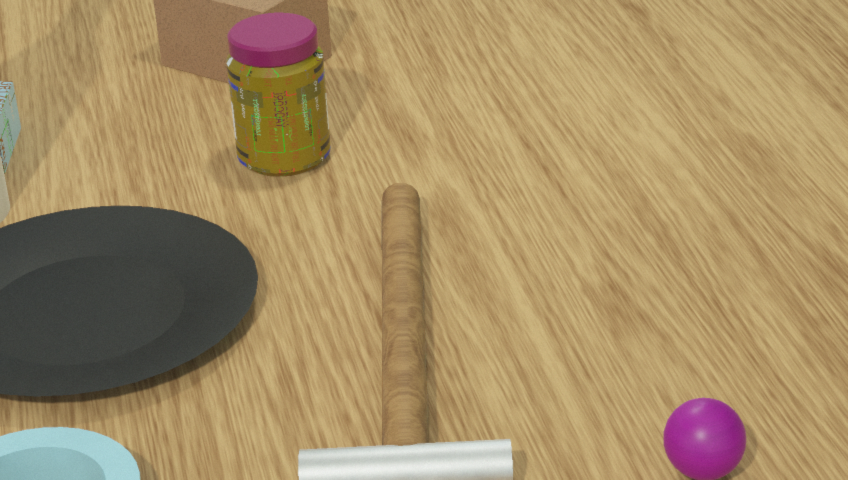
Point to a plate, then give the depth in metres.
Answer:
(114,296), 1.141 metres

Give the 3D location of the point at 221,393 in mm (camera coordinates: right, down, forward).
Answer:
(-115, 87, 1054)

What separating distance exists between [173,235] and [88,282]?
6.5cm

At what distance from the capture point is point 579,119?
1.325 m

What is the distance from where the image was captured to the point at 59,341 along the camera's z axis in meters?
1.101

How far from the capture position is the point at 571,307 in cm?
111.4

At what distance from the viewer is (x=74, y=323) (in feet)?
3.665

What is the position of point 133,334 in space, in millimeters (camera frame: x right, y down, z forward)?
(-173, 56, 1104)

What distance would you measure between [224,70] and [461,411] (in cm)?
46.5

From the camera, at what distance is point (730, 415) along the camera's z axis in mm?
949

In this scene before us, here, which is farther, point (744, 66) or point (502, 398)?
point (744, 66)

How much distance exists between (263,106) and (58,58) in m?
0.288

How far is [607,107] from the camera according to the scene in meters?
1.339

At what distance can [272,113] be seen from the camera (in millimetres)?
1241

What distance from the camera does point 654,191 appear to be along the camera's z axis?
1230mm

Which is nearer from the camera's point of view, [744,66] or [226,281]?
[226,281]

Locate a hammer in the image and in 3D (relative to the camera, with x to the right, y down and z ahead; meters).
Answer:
(406, 378), at (-0.010, 0.076, 1.014)

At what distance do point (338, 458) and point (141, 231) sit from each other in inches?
11.88

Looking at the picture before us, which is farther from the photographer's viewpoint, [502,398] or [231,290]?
[231,290]
